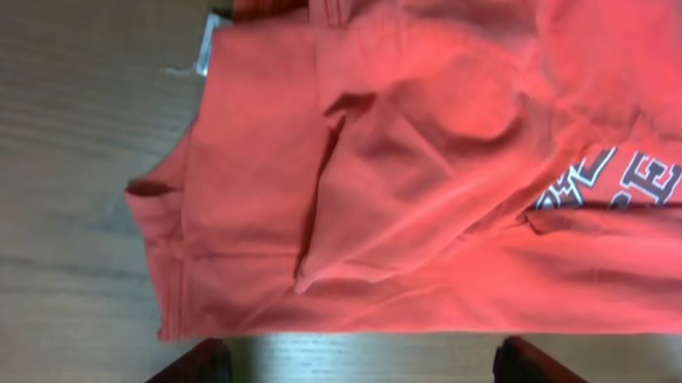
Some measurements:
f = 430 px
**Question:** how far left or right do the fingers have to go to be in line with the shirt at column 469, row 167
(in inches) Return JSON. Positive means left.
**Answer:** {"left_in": -2.7}

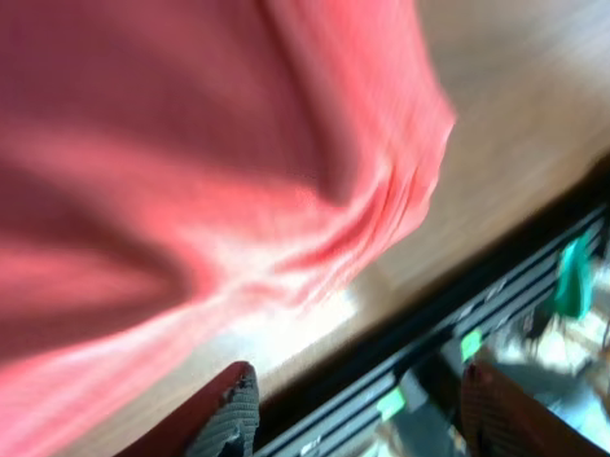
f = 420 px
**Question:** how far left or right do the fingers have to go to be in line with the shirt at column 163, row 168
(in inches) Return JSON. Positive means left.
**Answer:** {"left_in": 2.5}

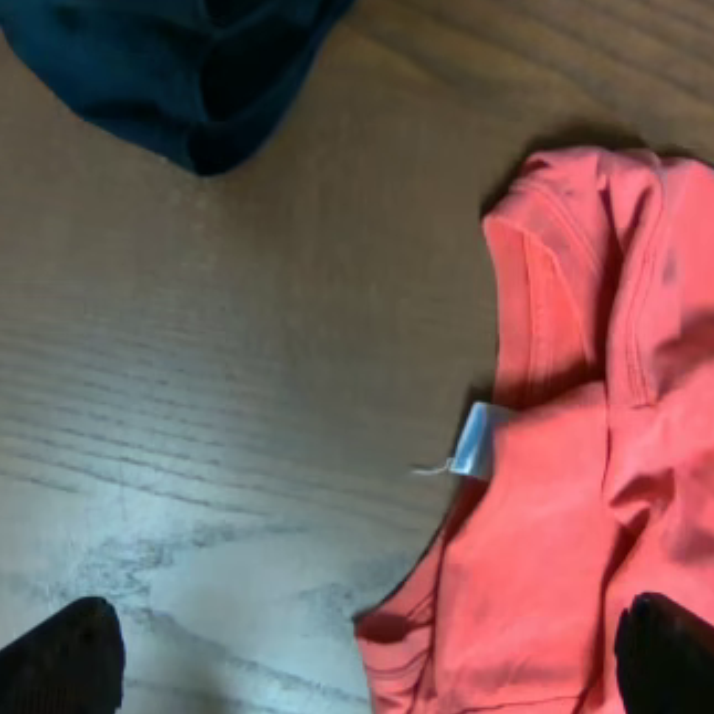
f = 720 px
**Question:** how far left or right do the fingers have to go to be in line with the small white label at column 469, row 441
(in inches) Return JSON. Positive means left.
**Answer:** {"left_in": -1.6}

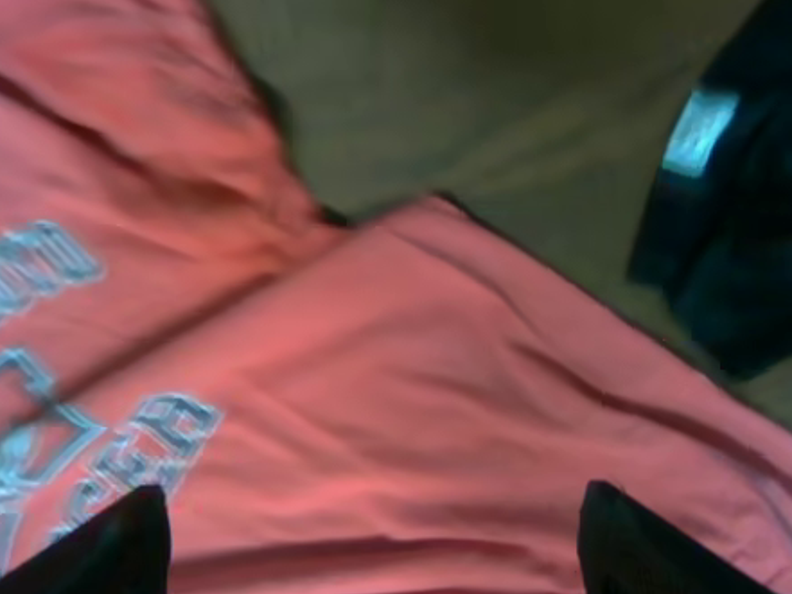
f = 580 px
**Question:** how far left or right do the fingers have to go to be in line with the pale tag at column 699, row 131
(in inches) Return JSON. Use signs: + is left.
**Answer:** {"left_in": -6.8}

